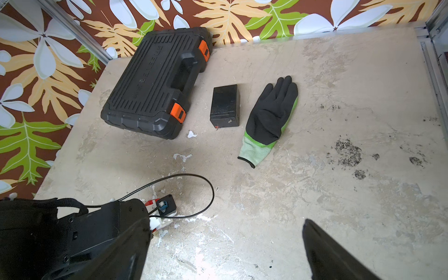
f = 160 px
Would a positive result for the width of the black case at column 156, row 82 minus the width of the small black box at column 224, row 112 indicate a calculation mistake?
no

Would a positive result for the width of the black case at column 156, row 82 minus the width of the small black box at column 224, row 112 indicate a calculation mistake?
no

